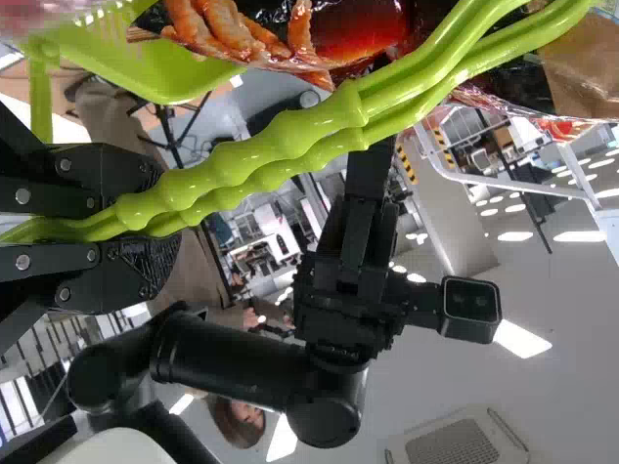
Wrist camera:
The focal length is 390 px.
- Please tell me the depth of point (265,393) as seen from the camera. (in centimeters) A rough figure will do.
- Somewhere near 37 cm.
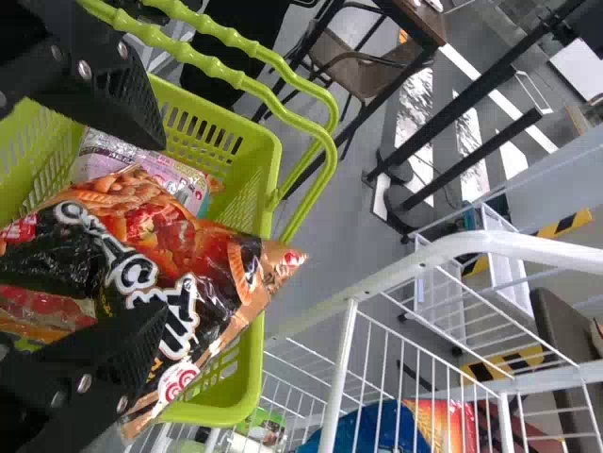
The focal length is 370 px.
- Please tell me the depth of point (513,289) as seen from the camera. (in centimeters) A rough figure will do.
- Somewhere near 156 cm.
